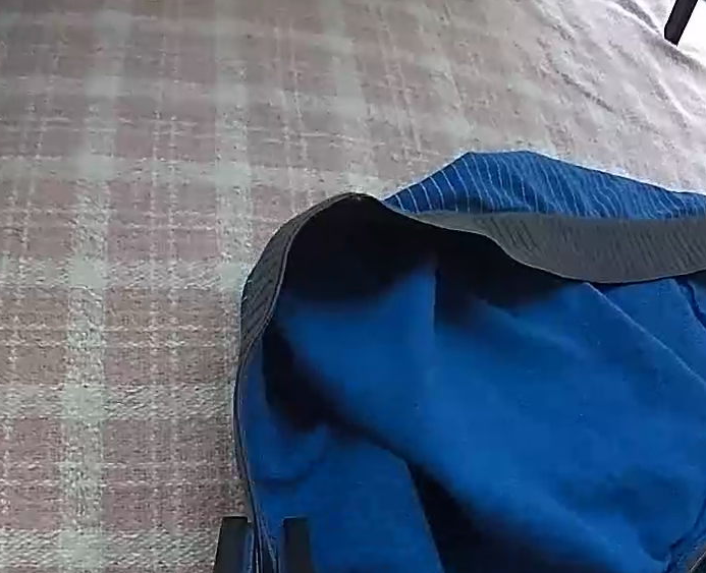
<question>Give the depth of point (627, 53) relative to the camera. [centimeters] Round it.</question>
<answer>37 cm.</answer>
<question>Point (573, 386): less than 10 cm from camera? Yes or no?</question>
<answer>No.</answer>
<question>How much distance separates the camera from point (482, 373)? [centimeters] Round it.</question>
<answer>19 cm.</answer>
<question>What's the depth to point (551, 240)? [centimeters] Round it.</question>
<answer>22 cm.</answer>
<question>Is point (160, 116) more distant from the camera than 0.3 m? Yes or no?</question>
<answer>No.</answer>
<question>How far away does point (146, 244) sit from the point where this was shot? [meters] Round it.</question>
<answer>0.18 m.</answer>
